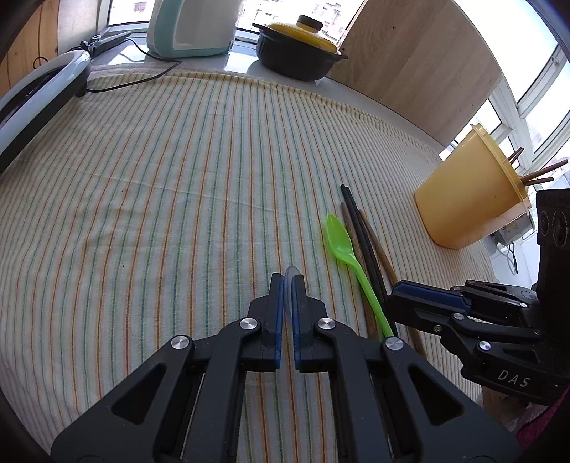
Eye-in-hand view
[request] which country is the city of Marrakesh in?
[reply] Marrakesh is in Morocco.
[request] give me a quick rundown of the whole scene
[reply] A black gripper reaches in from the lower right over a table covered with a striped cloth. A green spoon and several thin sticks lie near it, and a tan container holding more sticks is on the right. Some kitchen items sit along the far edge, with bright windows behind.
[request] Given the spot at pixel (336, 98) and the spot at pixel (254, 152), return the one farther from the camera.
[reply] spot at pixel (336, 98)
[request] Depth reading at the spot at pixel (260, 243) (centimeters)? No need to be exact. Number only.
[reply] 14
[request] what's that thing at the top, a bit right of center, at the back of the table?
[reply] It's a black pot with a yellow lid.
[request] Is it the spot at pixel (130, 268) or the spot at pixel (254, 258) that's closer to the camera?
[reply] spot at pixel (130, 268)
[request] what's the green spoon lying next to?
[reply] Black and brown chopstick-like sticks
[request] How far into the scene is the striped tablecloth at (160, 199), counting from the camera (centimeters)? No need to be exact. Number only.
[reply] 13
